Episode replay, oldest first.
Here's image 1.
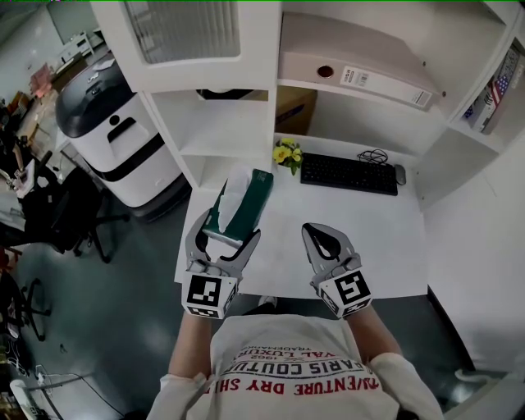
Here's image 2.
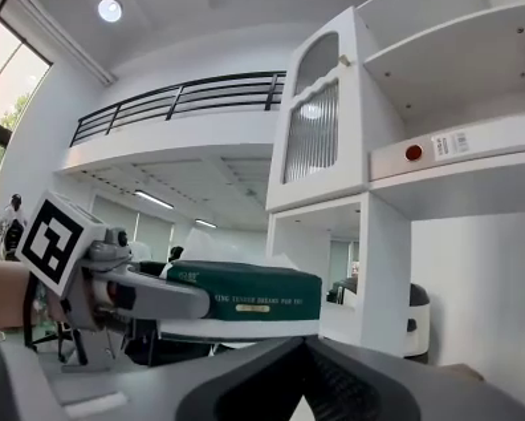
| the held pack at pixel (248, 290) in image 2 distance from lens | 168 millimetres |
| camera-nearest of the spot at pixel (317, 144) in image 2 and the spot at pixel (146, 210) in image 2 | the spot at pixel (317, 144) in image 2 |
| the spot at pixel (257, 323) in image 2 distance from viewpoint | 163 millimetres |
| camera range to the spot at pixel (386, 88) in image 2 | 412 millimetres |
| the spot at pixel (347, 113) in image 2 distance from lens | 363 millimetres |
